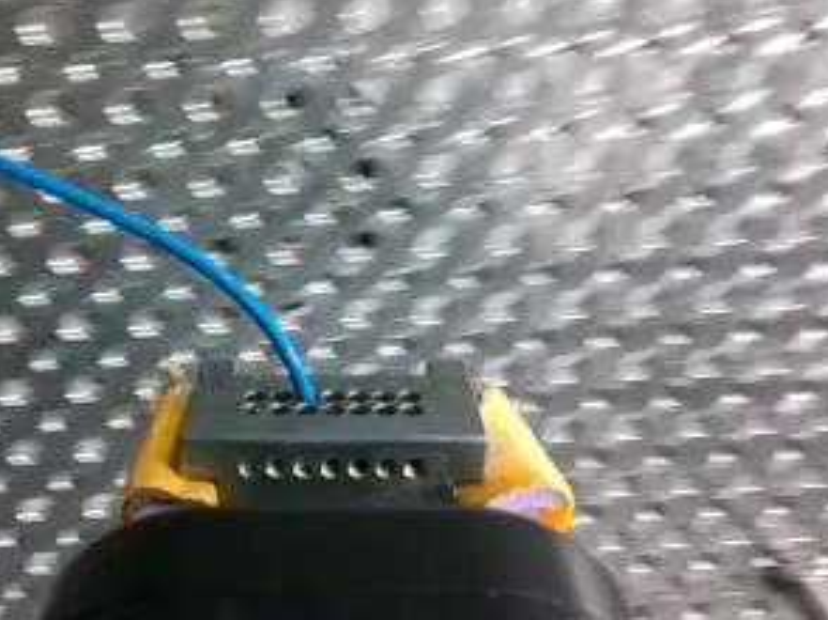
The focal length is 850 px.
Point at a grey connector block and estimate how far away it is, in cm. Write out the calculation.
Position in the image: (378, 443)
Edges: (184, 434), (483, 434)
Size in the image = 483 - 184 = 299 px
Physical size ≈ 3.9 cm
Distance from the camera = focal length * physical size / size in the image = 850 * 3.9 / 299 = 11.1 cm
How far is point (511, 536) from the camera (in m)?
0.08
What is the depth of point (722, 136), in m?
0.22
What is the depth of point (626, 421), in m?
0.25
